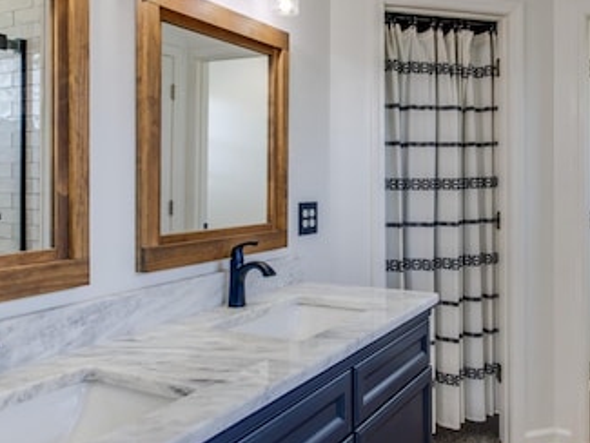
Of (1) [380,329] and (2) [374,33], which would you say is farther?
(2) [374,33]

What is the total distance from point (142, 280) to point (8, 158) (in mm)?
439

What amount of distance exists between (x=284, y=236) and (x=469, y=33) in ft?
4.49

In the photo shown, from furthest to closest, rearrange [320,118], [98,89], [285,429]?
1. [320,118]
2. [98,89]
3. [285,429]

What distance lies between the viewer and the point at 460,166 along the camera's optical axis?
2644 millimetres

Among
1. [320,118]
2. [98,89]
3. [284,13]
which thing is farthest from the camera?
[320,118]

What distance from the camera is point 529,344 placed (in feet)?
8.67

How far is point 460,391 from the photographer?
268cm

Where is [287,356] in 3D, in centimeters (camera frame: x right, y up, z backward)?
(-1, -27, -124)

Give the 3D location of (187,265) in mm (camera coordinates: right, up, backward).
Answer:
(-283, -118, -1703)

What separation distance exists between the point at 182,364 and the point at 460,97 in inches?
75.1

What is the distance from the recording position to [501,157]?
259 centimetres

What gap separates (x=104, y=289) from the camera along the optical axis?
1491mm

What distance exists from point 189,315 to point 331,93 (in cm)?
110

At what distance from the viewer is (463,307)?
2.73 meters

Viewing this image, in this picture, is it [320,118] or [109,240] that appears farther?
[320,118]

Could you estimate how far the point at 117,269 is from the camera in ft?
4.99

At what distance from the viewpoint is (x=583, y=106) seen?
2.49m

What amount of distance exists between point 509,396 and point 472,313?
1.34 ft

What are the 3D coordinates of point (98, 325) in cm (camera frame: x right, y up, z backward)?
(-43, -23, -145)

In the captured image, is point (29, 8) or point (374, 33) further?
point (374, 33)

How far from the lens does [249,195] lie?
1954mm

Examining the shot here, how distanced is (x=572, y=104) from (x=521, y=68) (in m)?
0.28
